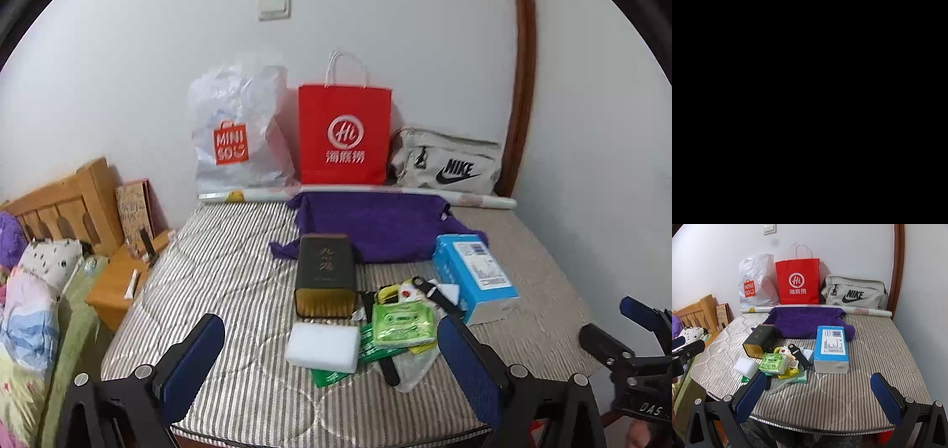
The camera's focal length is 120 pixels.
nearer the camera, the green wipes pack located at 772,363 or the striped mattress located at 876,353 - The green wipes pack
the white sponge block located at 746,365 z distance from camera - 309 millimetres
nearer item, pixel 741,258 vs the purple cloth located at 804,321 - The purple cloth located at 804,321
